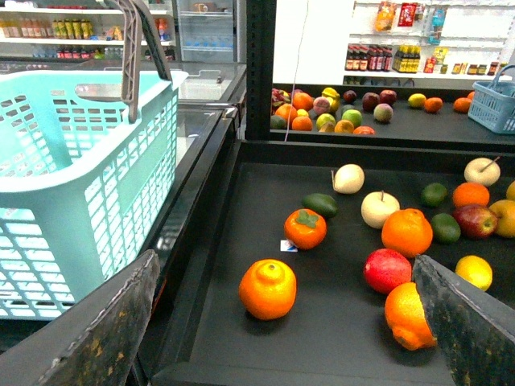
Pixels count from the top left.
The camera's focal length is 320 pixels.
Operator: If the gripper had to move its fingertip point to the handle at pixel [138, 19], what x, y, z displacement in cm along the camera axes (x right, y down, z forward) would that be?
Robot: [-12.3, -19.2, 20.5]
